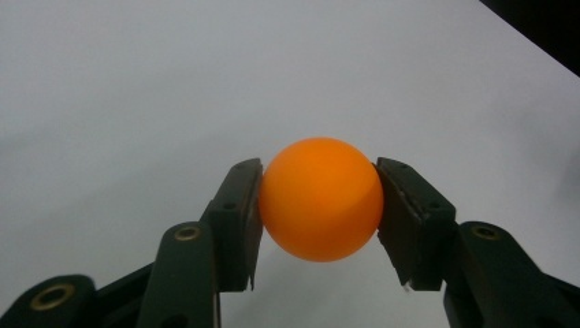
Question: Is pixel x=90, y=94 at a shallower depth than the orange ball at pixel x=322, y=200?
Answer: no

Question: How much distance lies between the orange ball at pixel x=322, y=200 and pixel x=505, y=82, point to point, in cm? Reply in plain English.
Answer: Around 37.3 cm, point to point.

Question: quick q: pixel x=551, y=142 under 20 cm from the cam?
Answer: no

Question: is pixel x=194, y=56 nearer to camera compared to pixel x=505, y=82
Answer: yes

Question: From this vantage point, how far off is pixel x=378, y=144, in cm? Reply in plain English.
Answer: Pixel x=378, y=144 sits about 24.0 cm away.

Question: What's the distance from my viewpoint to pixel x=382, y=110, in cm? Reply in plain English.
Answer: 26.0 cm or so.

